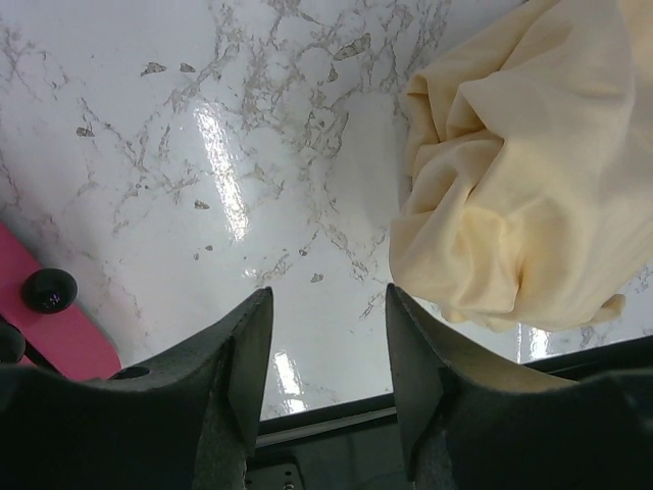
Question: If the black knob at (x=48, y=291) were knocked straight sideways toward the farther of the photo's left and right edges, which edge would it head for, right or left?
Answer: right

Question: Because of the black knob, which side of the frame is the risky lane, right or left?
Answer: left

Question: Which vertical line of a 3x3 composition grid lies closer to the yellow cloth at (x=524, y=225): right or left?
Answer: right

